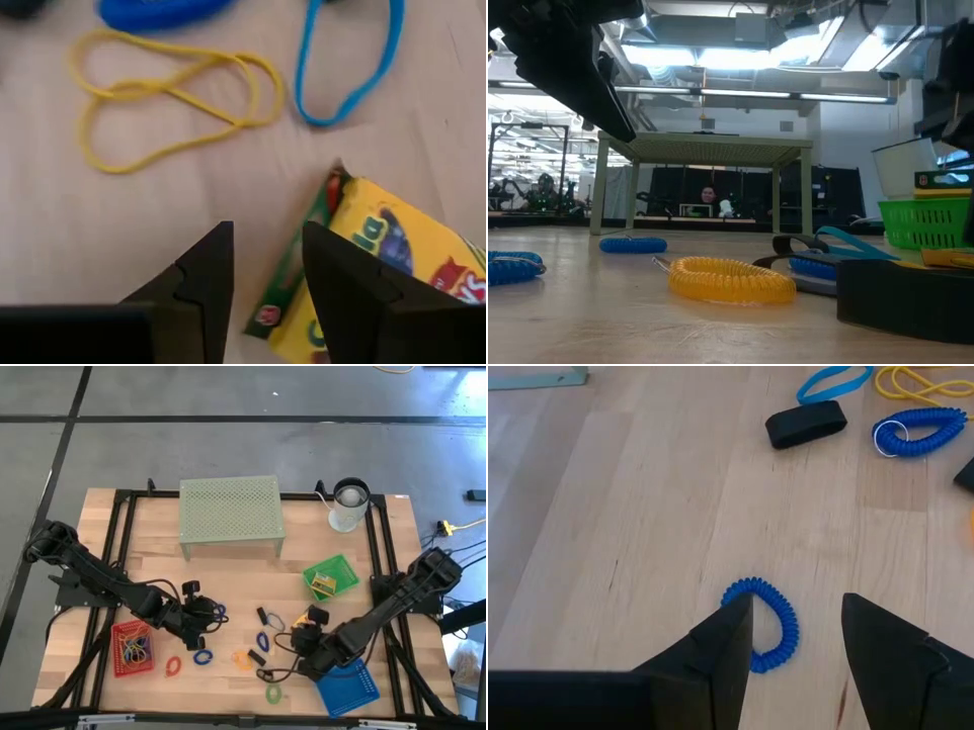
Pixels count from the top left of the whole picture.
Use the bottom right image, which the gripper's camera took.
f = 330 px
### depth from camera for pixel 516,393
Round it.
Its depth is about 34 cm.

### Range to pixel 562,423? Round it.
31 cm from the camera.

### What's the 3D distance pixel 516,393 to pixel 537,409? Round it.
About 4 cm.

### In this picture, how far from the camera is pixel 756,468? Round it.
It's 24 cm away.

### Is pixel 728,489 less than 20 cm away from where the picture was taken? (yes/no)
no

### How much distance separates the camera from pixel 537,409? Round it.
Maybe 32 cm.

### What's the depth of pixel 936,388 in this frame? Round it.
Roughly 23 cm from the viewpoint.

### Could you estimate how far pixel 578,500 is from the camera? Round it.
27 cm from the camera.

